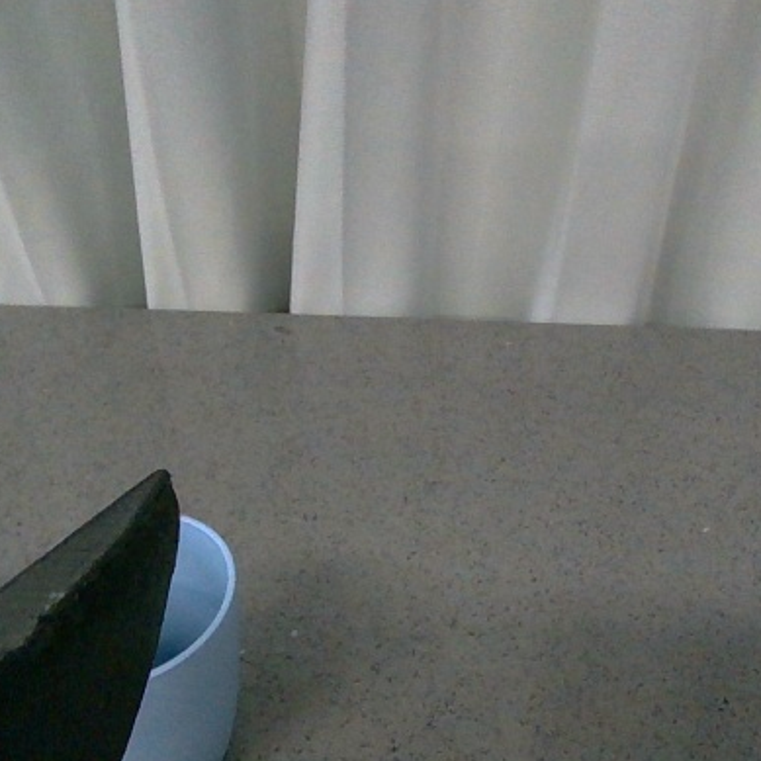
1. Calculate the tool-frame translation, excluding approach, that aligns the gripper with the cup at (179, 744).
4.0 in to the left; 8.2 in down.
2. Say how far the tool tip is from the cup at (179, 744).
9.9 in.
